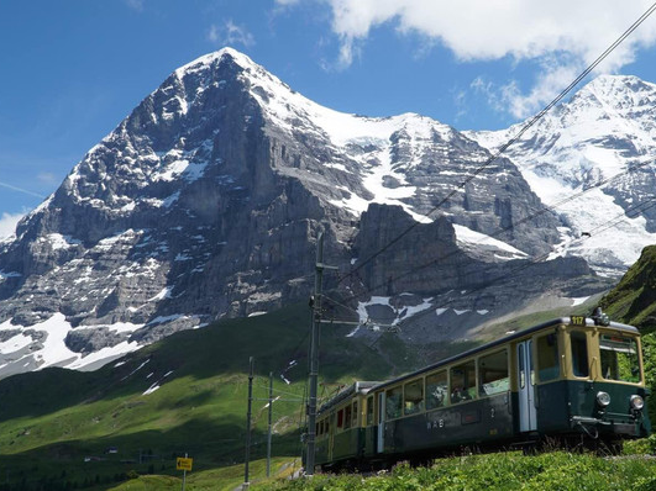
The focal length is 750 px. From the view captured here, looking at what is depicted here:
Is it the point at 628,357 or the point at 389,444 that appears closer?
the point at 628,357

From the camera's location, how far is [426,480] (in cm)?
1871

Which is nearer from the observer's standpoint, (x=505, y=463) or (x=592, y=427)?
(x=505, y=463)

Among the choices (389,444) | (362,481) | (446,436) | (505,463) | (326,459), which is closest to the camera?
(505,463)

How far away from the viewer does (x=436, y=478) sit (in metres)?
18.8

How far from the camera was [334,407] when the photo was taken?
4318 cm

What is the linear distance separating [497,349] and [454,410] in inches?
129

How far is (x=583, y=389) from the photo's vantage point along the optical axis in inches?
873

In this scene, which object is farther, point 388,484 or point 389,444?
point 389,444

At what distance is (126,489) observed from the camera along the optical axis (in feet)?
226

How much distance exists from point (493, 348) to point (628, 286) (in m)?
49.8

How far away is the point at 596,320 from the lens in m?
23.5

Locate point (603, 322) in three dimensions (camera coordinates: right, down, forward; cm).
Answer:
(878, 246, 2346)

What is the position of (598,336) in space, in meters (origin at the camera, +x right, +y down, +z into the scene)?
(8.56, 2.87, 23.32)

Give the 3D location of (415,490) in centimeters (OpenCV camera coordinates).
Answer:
(215, 598, 1817)

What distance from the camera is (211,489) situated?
7962 cm

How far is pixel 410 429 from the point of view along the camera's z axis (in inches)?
1201

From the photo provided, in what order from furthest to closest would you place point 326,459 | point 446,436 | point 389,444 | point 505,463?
point 326,459 → point 389,444 → point 446,436 → point 505,463

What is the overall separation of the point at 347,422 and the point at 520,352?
1727 cm

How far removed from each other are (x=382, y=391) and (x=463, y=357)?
26.7 ft

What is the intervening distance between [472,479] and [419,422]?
1248 cm

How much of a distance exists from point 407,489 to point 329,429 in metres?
26.2

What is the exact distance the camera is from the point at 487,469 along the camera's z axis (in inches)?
702
